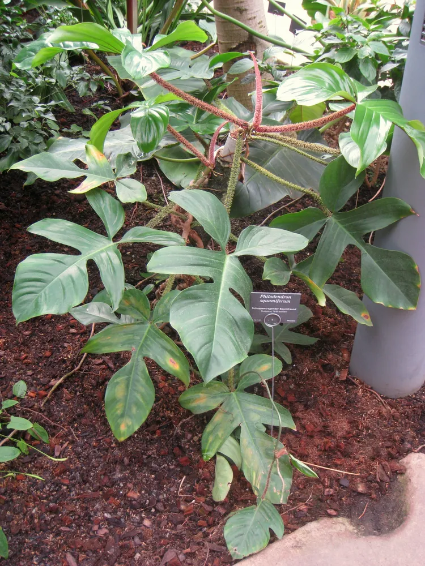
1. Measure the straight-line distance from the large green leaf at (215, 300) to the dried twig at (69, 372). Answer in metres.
0.49 metres
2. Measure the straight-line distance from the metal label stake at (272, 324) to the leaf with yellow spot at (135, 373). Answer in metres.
0.27 metres
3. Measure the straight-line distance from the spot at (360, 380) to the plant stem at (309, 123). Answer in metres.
0.59 metres
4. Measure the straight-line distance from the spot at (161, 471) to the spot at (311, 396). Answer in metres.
0.37 metres
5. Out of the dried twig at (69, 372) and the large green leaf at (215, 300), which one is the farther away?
the dried twig
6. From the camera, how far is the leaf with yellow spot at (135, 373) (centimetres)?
117 centimetres
